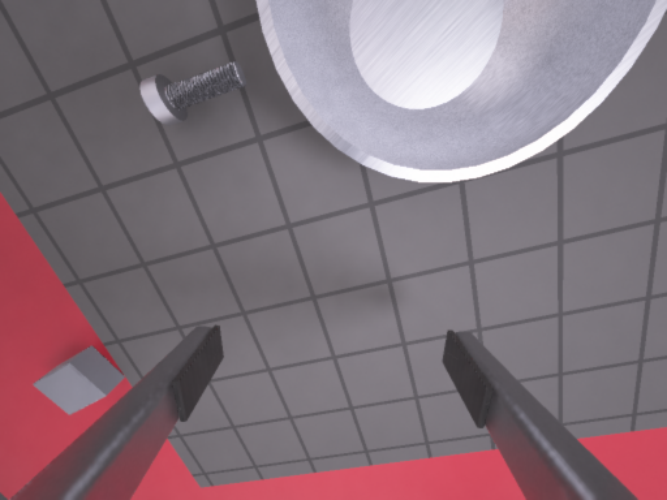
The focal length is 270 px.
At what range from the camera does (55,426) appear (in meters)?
0.173

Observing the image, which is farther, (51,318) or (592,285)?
(51,318)

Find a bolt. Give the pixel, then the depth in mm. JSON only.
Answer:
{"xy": [188, 91], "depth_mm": 93}

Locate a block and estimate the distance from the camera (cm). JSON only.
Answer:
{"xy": [80, 380], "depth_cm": 13.8}

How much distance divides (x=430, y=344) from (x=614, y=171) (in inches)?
4.12

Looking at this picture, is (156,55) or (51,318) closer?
(156,55)

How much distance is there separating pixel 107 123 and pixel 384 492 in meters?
0.258

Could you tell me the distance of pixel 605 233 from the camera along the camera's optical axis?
113 mm

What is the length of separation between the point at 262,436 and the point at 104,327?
111 mm

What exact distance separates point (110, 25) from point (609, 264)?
0.726 feet

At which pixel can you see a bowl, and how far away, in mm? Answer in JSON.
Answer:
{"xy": [451, 74], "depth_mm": 93}

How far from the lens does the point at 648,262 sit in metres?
0.117

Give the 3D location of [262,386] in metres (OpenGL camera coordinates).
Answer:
(-0.040, -0.077, -0.152)

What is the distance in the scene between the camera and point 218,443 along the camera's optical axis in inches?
6.70

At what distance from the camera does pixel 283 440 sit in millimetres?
166

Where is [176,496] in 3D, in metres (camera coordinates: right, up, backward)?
(-0.113, -0.177, -0.192)

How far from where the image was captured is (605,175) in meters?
0.106

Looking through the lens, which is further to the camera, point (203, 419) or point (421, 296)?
point (203, 419)

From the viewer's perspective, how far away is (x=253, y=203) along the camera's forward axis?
116 mm

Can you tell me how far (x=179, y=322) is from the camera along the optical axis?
0.140 metres
